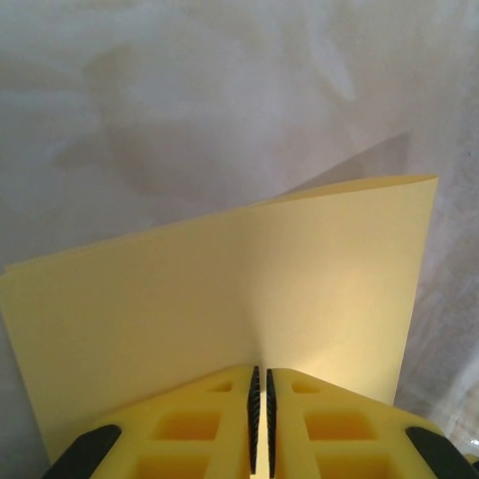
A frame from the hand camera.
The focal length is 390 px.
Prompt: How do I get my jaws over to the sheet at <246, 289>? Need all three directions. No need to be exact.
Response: left by 0.00 m / up by 0.03 m / forward by 0.00 m

